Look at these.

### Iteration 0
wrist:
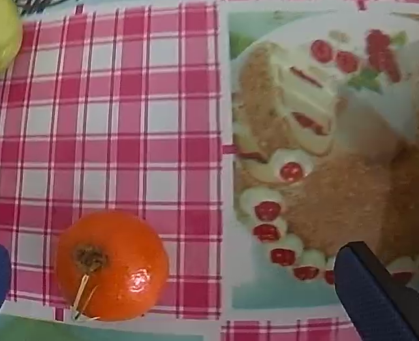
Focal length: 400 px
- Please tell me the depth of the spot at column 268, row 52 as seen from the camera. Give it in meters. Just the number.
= 0.150
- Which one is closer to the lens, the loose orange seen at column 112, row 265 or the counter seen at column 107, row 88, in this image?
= loose orange
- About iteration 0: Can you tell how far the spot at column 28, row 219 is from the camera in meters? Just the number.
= 0.147
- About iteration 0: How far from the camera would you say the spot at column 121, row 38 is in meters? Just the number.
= 0.156

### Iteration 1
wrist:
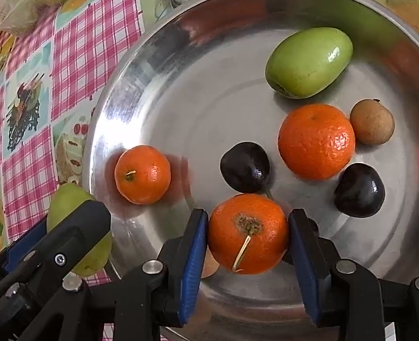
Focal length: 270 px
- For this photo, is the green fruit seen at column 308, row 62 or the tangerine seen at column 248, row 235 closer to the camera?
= tangerine
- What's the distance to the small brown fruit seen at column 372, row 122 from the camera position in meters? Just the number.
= 0.119
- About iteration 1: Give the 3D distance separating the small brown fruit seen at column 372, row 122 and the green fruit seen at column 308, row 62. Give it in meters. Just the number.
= 0.046
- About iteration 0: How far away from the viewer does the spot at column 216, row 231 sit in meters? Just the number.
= 0.142
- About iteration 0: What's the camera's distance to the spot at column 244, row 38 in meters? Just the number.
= 0.152
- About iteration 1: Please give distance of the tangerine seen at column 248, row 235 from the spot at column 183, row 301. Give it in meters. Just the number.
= 0.041
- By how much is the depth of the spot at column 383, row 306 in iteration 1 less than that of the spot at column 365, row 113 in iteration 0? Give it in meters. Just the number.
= 0.083
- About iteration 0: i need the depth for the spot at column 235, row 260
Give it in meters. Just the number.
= 0.140
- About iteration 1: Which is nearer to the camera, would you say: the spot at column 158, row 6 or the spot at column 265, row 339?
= spot at column 265, row 339
